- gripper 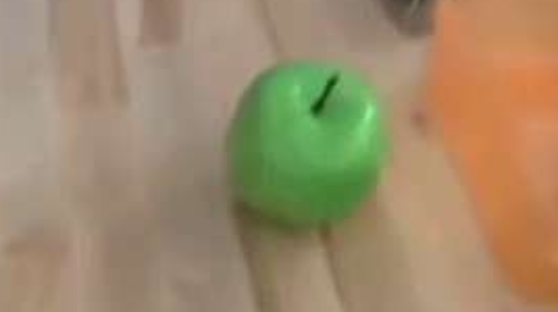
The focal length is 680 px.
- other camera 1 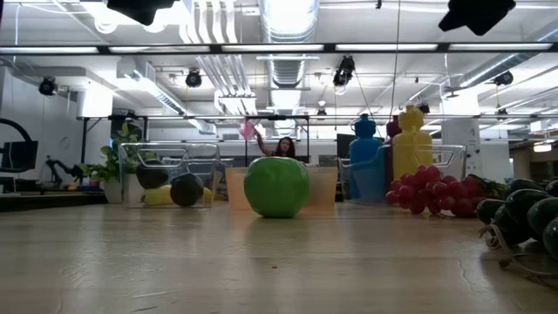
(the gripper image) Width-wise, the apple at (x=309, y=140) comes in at 7 centimeters.
